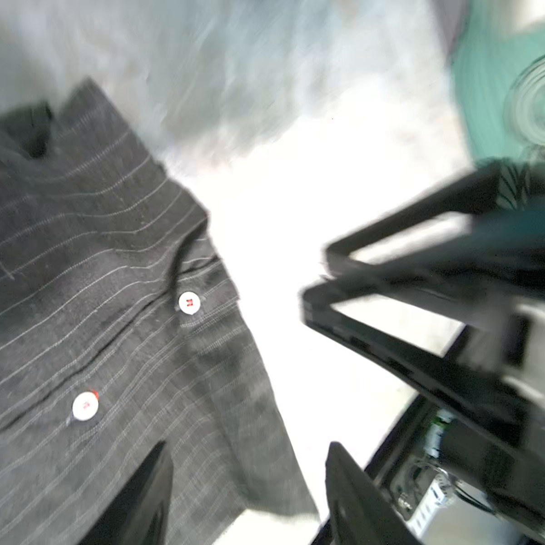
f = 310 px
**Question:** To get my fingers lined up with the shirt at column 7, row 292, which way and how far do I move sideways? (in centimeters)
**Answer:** 11.8 centimeters to the left

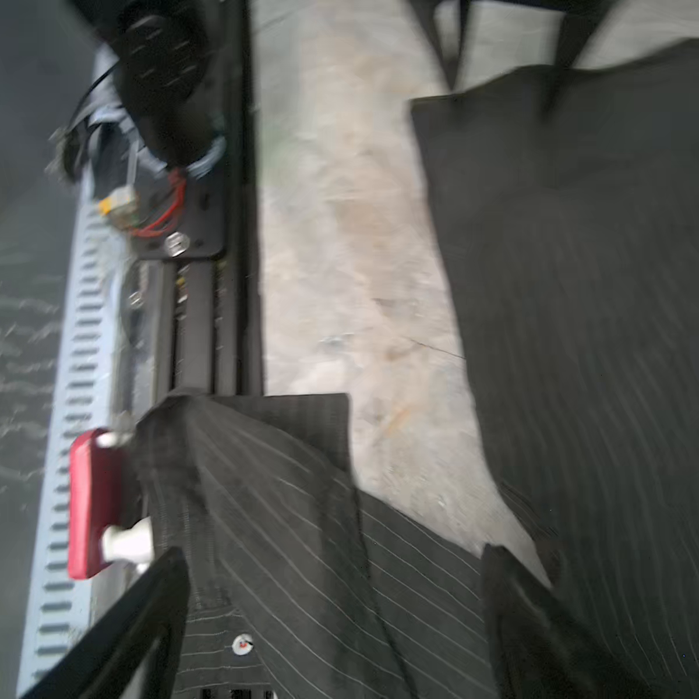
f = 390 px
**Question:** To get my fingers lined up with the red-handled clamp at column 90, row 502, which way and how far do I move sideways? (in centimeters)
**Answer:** 13.2 centimeters to the left

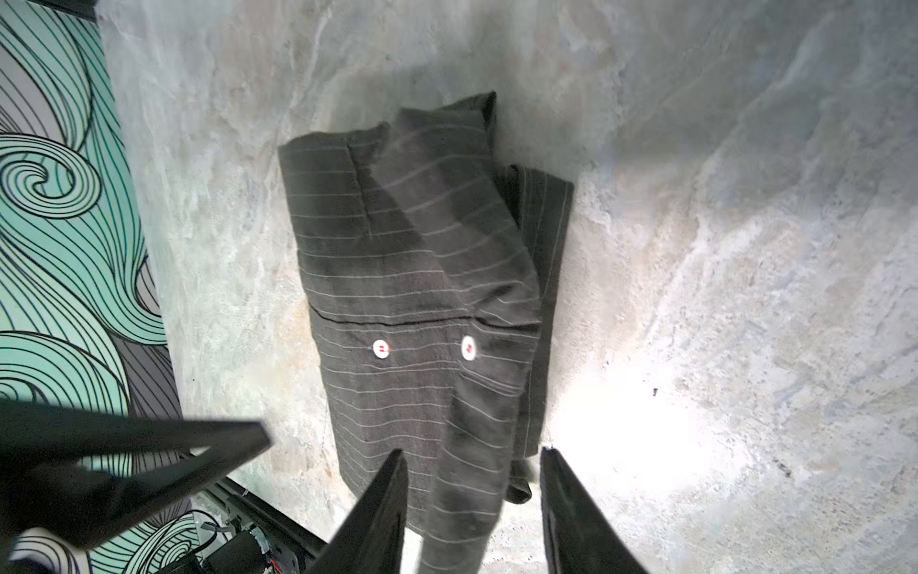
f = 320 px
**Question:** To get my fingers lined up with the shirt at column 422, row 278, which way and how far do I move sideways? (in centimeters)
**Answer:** 2.5 centimeters to the left

